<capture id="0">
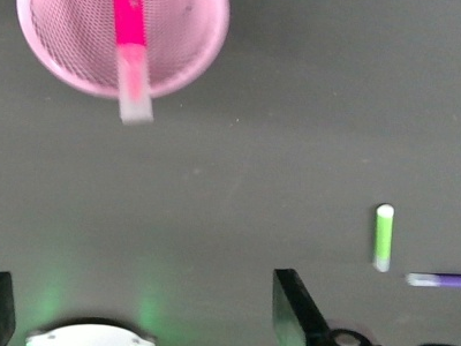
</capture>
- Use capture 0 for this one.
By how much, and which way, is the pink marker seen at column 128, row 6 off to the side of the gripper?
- left: 1.1 cm
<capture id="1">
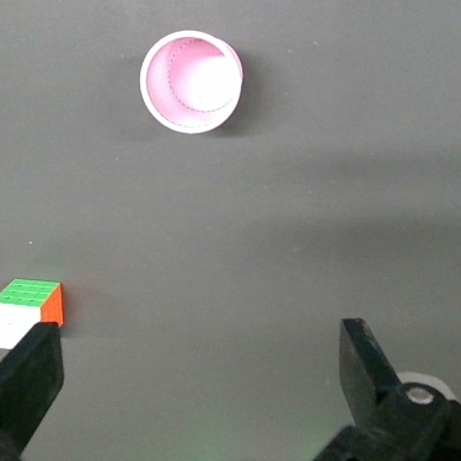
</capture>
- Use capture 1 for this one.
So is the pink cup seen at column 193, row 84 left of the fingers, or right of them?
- left
